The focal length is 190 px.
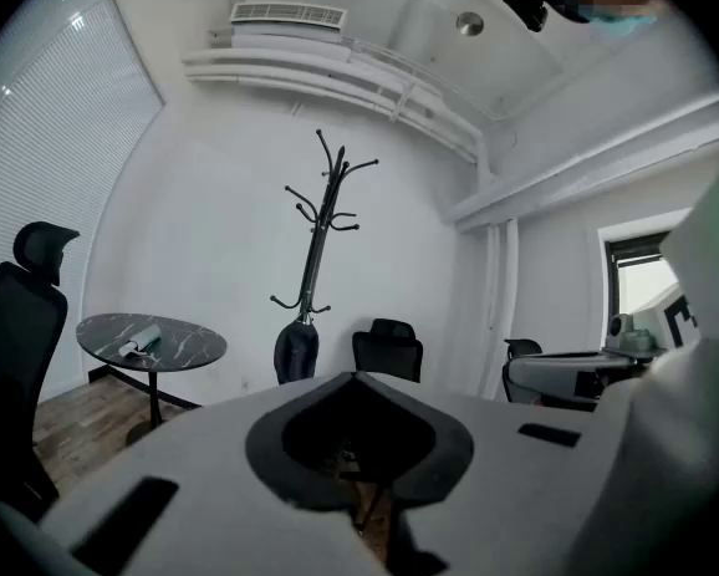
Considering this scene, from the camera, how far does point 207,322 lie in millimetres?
1071

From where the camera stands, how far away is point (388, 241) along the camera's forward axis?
1.484 meters

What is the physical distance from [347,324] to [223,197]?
1350 mm

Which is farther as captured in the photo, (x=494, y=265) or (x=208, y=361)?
(x=494, y=265)

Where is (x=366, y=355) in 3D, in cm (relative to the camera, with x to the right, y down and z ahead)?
(4.8, 45.6, 123.5)

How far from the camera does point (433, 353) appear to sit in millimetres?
1577

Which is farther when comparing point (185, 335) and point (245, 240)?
point (245, 240)

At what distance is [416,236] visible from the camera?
61.72 inches

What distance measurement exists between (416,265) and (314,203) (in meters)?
0.969

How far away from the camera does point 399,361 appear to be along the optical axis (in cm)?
126.2

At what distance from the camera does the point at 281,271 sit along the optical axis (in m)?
1.241

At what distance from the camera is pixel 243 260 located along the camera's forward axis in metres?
1.163

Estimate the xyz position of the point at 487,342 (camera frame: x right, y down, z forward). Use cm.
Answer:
(100.0, 43.4, 130.1)

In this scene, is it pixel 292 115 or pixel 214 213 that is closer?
pixel 214 213

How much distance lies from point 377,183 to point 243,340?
1.626 metres

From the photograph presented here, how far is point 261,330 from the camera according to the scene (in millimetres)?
1185

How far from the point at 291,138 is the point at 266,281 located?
1258mm

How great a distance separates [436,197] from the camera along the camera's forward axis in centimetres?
166.6

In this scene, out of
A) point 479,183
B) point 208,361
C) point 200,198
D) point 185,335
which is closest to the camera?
point 208,361

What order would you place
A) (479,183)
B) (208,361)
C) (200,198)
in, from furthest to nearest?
(479,183)
(200,198)
(208,361)

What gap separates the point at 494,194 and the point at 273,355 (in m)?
2.011

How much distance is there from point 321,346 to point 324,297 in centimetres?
35.1

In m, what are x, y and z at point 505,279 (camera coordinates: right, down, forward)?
(1.146, -0.060, 1.272)
